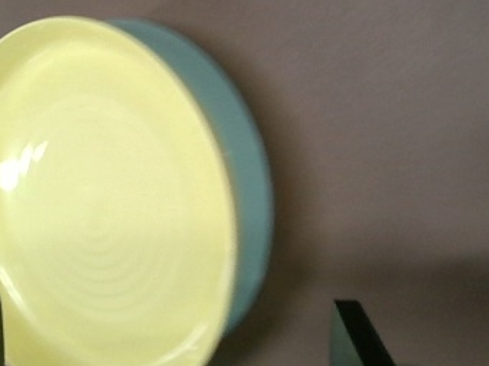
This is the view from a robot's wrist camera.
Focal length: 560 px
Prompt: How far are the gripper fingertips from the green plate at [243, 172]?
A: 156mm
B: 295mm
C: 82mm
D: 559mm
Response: C: 82mm

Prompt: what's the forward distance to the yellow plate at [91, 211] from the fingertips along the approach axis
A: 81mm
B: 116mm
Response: B: 116mm

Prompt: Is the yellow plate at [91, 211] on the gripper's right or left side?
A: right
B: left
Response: B: left

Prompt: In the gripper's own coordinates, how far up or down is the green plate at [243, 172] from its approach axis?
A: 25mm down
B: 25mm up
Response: B: 25mm up

